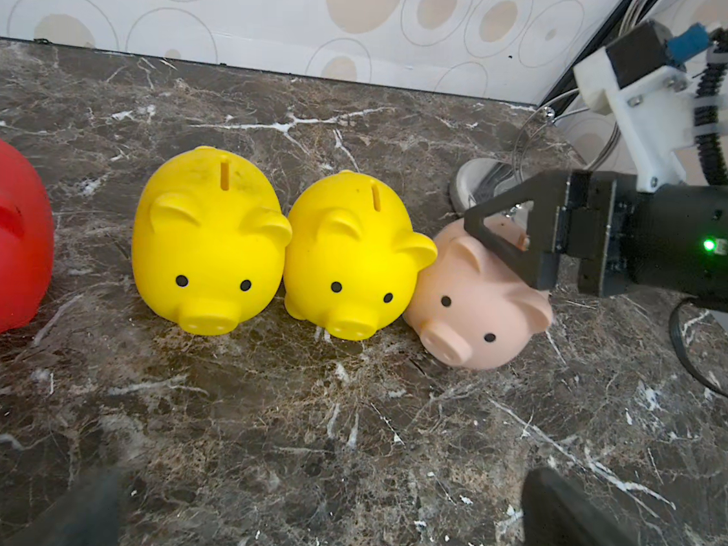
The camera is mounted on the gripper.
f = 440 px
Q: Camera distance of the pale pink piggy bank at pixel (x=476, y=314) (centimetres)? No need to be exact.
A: 31 centimetres
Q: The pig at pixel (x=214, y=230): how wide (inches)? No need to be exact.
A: 4 inches
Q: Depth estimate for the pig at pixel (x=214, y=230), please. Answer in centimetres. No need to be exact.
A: 25 centimetres
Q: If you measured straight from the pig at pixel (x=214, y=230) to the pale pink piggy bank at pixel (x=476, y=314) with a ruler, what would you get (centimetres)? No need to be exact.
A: 19 centimetres
